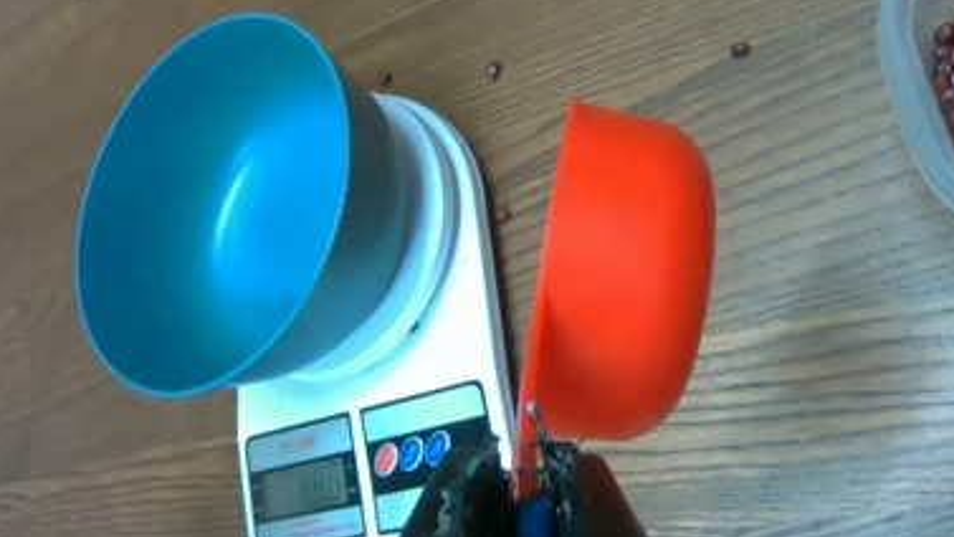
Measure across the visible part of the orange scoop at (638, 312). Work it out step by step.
Real size ~ 2.7 cm
Opposite edges: (535, 296), (702, 323)
Apparent size = sqrt((702 - 535)**2 + (323 - 296)**2) = 169 px
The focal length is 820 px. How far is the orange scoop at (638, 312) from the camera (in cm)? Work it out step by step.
Distance from the camera = focal length * real size / apparent size = 820 * 2.7 / 169 = 13.1 cm
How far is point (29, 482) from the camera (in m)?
0.511
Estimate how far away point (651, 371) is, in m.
0.126
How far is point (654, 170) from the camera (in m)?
0.133
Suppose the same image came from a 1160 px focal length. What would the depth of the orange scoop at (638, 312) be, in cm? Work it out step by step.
Distance from the camera = focal length * real size / apparent size = 1160 * 2.7 / 169 = 18.5 cm
